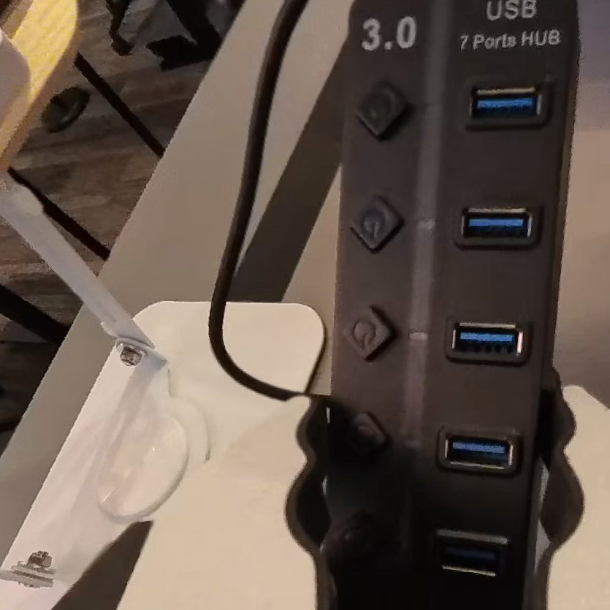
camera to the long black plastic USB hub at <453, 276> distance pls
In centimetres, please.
11.8 centimetres
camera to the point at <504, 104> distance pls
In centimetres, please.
11.9 centimetres
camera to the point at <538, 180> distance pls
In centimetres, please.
11.4 centimetres
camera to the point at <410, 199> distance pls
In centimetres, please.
12.5 centimetres
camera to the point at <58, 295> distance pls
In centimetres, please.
227.6 centimetres
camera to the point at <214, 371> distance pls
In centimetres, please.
36.8 centimetres
